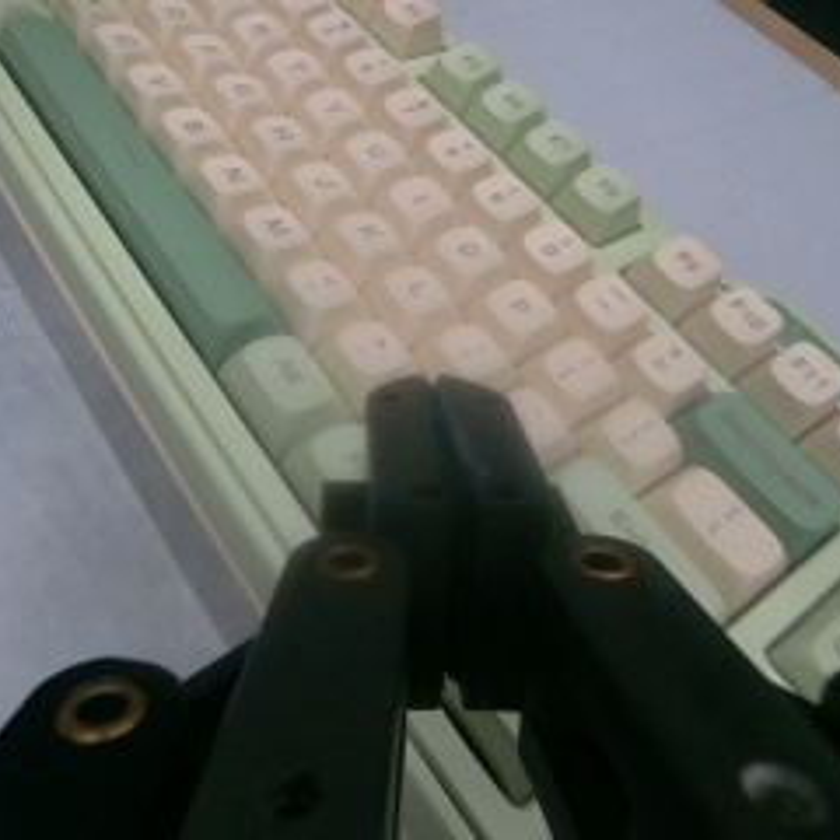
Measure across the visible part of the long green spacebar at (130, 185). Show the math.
Real span ~ 1.6 cm
Opposite edges: (102, 206), (162, 163)
Apparent span = sqrt((162 - 102)**2 + (206 - 163)**2) = 74 px
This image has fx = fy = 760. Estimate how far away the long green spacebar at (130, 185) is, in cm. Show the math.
Distance = focal length * real span / apparent span = 760 * 1.6 / 74 = 16.4 cm
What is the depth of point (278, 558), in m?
0.126
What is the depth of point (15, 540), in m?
0.143
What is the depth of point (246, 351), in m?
0.146
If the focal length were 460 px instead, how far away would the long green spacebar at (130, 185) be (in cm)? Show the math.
Distance = focal length * real span / apparent span = 460 * 1.6 / 74 = 9.9 cm
